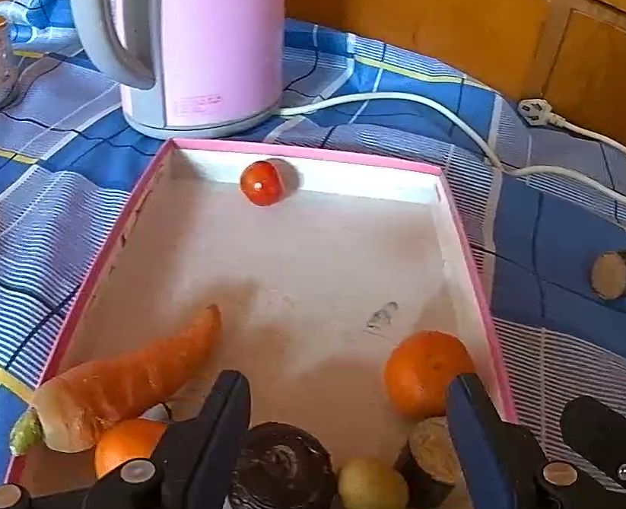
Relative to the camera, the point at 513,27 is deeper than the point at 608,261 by 150 millimeters.
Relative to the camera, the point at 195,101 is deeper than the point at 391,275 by 68 millimeters.
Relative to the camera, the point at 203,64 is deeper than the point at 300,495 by 168 millimeters.
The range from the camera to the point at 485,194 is 333 millimeters.
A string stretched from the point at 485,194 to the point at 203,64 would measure 231 millimeters.
